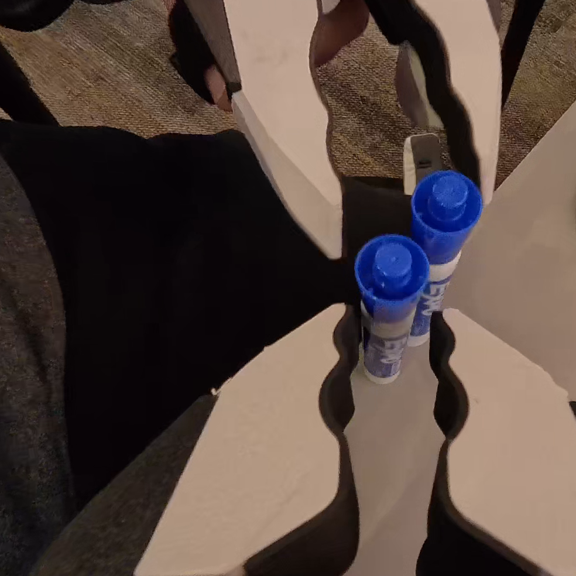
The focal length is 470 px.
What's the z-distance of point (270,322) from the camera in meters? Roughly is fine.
0.28 metres.
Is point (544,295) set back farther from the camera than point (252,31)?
Yes.
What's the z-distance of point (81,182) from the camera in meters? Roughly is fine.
0.32 metres.
